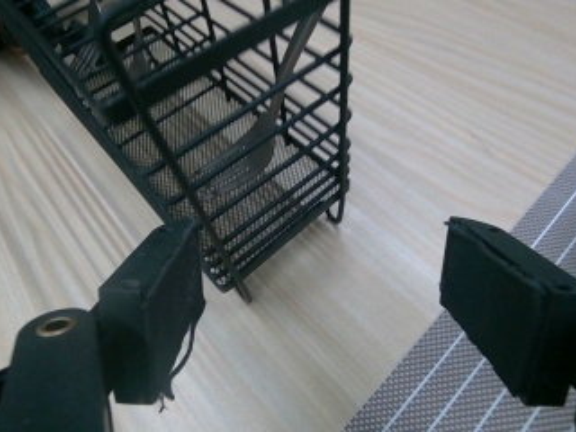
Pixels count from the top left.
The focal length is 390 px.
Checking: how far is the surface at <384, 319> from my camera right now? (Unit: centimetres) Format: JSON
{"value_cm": 18.4}
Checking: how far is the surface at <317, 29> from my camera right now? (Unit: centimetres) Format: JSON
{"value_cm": 30.5}
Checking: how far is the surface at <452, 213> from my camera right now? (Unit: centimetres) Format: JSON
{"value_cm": 21.0}
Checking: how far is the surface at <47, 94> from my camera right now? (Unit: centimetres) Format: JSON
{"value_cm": 29.7}
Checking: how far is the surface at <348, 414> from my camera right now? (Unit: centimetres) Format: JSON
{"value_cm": 16.5}
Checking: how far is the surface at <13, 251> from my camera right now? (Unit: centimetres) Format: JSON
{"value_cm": 22.4}
